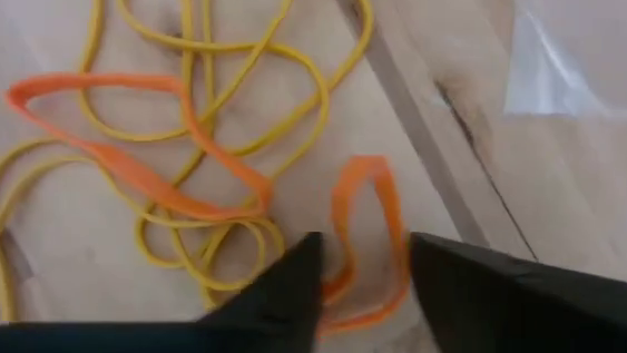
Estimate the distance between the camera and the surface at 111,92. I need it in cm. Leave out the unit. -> 10.8
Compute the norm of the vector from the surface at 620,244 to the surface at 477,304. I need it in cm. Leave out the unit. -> 8.3
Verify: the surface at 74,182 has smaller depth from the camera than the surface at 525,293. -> no
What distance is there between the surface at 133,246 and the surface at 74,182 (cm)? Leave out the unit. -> 2.5
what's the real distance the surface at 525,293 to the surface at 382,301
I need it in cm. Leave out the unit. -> 5.4
